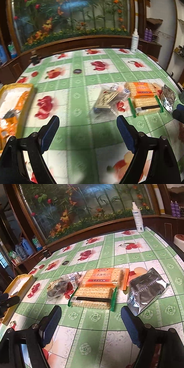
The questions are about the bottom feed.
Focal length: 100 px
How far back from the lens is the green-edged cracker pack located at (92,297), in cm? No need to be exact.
20
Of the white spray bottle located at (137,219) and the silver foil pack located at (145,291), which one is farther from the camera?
white spray bottle
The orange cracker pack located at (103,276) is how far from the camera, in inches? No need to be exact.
9
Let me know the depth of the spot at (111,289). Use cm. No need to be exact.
20
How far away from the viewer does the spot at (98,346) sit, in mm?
129
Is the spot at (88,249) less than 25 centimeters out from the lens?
no
